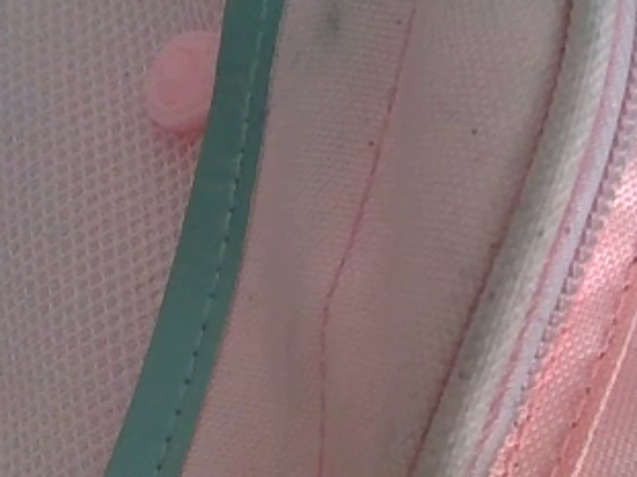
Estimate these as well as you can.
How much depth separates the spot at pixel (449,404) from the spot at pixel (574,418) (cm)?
2.1
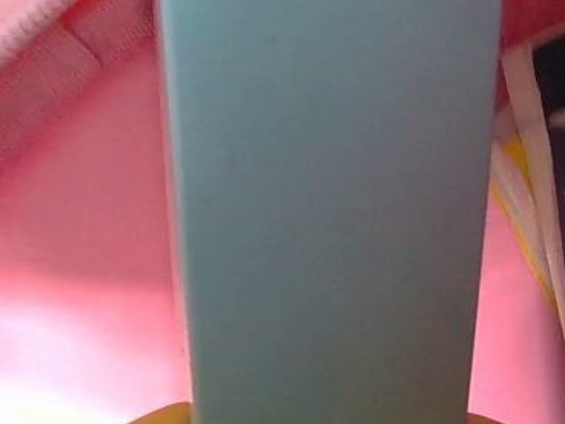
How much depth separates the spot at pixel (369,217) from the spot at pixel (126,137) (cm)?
8.3
